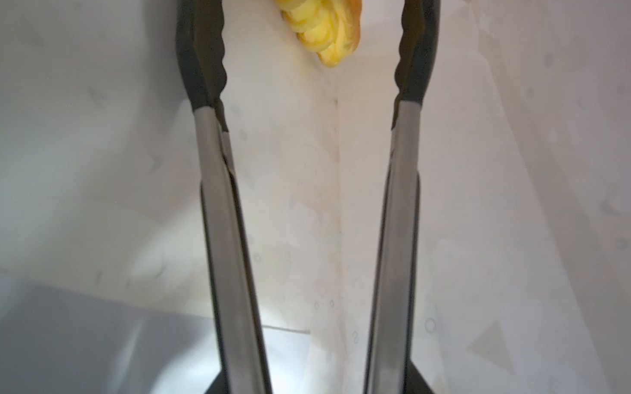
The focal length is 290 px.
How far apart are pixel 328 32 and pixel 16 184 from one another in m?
0.190

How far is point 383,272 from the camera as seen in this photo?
0.073m

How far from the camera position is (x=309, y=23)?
0.655 feet

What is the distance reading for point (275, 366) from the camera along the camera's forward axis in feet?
0.550

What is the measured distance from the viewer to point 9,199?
2.95 inches

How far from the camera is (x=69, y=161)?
0.283 ft

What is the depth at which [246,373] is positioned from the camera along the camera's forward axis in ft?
0.211

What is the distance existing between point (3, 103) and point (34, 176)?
0.018 m

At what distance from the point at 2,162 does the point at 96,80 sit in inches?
1.31

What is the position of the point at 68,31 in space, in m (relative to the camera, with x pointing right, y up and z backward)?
(-0.071, 0.044, -0.085)

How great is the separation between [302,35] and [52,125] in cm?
17.1

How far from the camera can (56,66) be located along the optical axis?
3.25 inches

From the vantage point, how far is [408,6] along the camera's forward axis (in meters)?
0.101

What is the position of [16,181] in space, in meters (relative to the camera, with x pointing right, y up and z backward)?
(-0.077, 0.004, -0.076)

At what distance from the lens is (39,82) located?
79 millimetres

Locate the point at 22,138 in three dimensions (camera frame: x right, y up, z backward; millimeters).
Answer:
(-76, 14, -76)
